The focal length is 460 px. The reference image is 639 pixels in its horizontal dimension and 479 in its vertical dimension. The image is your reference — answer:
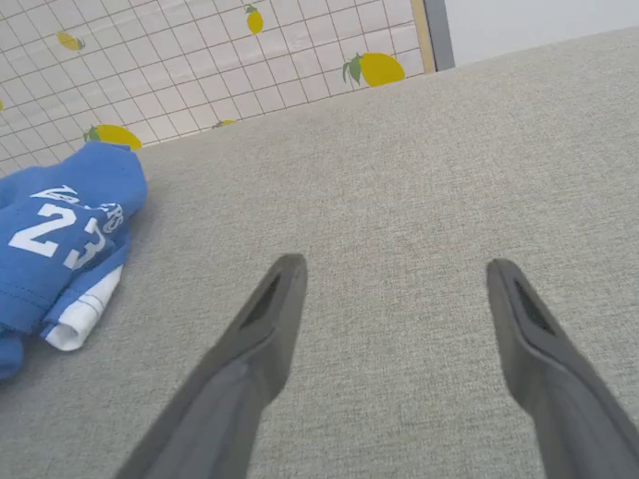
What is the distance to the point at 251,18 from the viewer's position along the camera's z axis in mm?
852

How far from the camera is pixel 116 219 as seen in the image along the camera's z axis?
287mm

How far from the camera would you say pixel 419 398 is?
0.545ft

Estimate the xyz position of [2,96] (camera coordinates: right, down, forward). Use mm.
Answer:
(-646, -295, 1008)

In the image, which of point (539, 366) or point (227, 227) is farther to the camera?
point (227, 227)

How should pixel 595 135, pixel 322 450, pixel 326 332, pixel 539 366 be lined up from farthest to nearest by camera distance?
1. pixel 595 135
2. pixel 326 332
3. pixel 322 450
4. pixel 539 366

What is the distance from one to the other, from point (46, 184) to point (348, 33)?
0.690m

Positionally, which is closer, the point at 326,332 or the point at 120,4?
the point at 326,332

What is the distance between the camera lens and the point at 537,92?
305mm

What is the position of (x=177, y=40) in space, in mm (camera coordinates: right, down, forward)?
(-265, -378, 894)

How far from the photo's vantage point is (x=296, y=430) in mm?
175

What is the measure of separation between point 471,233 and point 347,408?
0.333 ft

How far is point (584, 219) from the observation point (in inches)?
7.88

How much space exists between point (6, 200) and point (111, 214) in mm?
85

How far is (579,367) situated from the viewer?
0.074 metres

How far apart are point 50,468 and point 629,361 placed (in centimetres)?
23.1

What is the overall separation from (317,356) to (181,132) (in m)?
0.914

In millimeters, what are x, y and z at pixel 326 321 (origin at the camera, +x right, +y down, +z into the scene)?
(4, 37, 207)

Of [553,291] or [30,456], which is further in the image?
[30,456]

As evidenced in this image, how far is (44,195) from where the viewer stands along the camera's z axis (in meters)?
0.273

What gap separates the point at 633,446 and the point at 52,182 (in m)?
0.318

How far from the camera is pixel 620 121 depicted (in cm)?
25.0

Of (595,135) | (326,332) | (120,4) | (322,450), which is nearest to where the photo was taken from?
(322,450)
